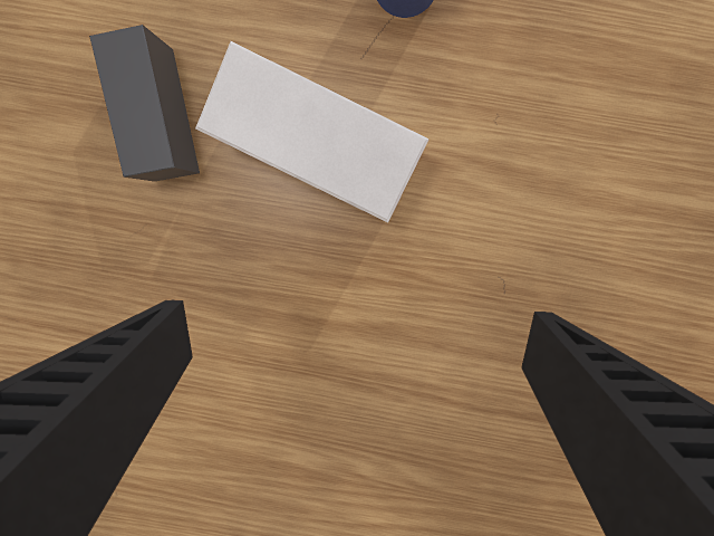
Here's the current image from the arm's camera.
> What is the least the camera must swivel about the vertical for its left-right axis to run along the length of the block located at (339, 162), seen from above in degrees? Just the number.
26
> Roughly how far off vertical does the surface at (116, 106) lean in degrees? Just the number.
90
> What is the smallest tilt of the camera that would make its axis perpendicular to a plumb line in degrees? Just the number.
82
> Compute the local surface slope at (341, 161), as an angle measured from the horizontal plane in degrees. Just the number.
0
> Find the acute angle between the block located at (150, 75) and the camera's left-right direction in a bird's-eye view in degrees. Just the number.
80
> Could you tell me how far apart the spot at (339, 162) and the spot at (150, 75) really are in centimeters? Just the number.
8.8
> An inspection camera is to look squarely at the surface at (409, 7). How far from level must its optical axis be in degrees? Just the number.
1
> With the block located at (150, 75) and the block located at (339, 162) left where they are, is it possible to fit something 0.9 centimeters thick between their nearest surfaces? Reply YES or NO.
YES
